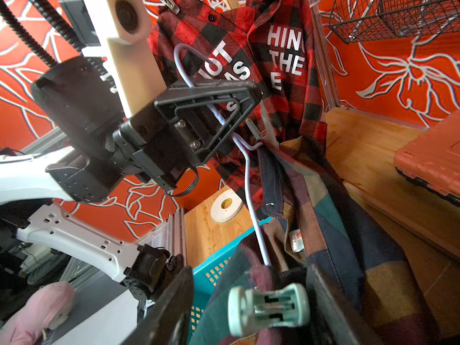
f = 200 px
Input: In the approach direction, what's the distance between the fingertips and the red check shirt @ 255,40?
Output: I'd say 16.4 inches.
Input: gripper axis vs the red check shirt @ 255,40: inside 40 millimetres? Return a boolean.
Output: false
